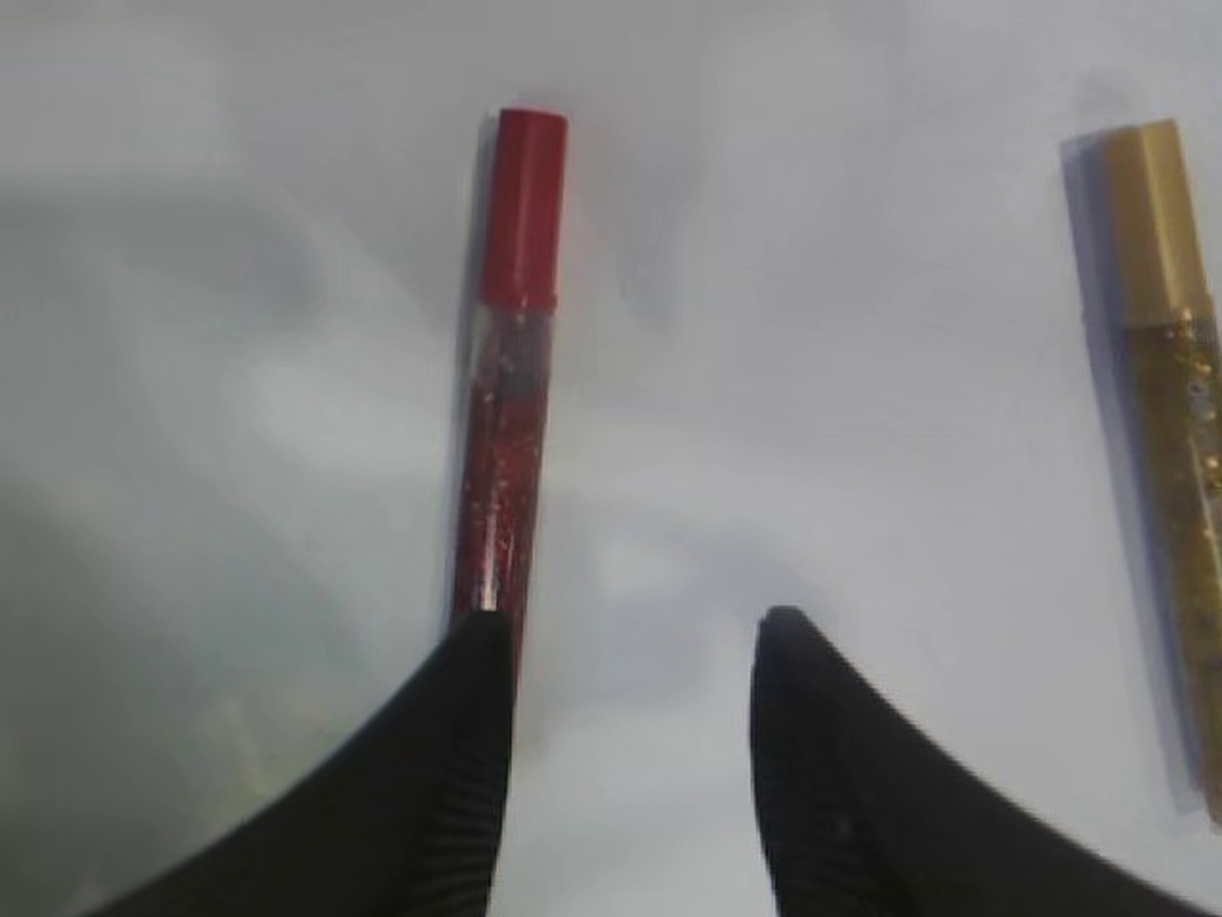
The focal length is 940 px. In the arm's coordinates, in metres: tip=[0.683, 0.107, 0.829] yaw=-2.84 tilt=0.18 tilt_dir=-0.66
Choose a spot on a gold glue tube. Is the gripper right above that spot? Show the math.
Gold glue tube: pixel (1175, 440)
Spot straight below the gripper: (658, 522)
Offset right in the image ≈ 0.088 m
Offset up in the image ≈ 0.021 m
Image right, in the arm's axes = (cos(yaw), sin(yaw)) = (cos(-2.84), sin(-2.84)) = (-0.955, -0.297)
Image up, in the arm's axes = (-sin(yaw), cos(yaw)) = (0.297, -0.955)
Move = offset right × image right + offset up × image up = 0.088 × (-0.955, -0.297) + 0.021 × (0.297, -0.955) = (-0.078, -0.046) m
Goal = tip + move = (0.683, 0.107) + (-0.078, -0.046) = (0.605, 0.061) m
Length of the move = √((-0.078)² + (-0.046)²) = 0.091 m
Lined up (within 0.02 m)? 0.091 ≥ 0.02, so no
